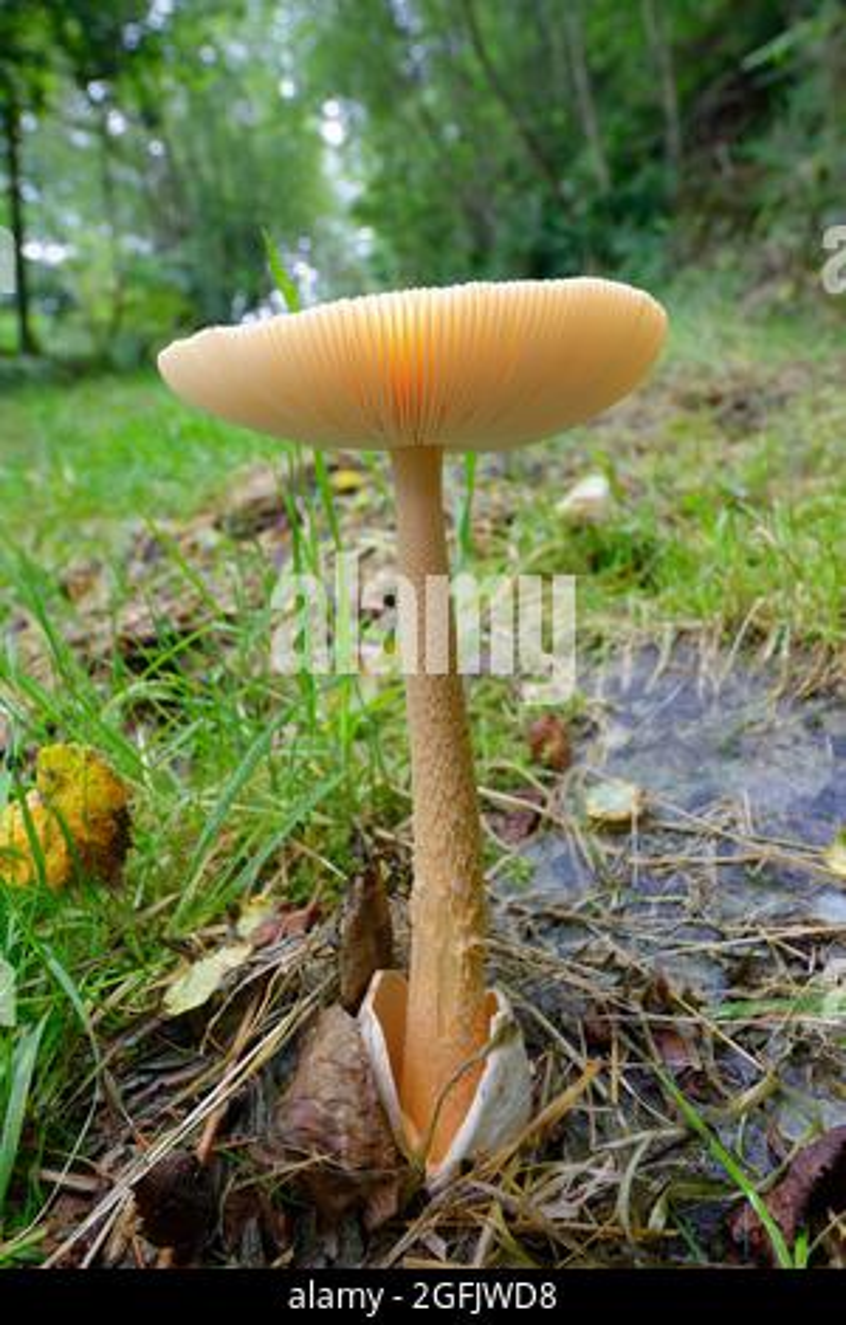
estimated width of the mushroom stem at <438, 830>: 12 millimetres.
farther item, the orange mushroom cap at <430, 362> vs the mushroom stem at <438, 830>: The mushroom stem.
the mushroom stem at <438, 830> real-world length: 130 millimetres.
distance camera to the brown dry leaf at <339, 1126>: 190 millimetres.
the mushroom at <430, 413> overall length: 153 millimetres.
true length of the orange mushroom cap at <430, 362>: 81 millimetres.
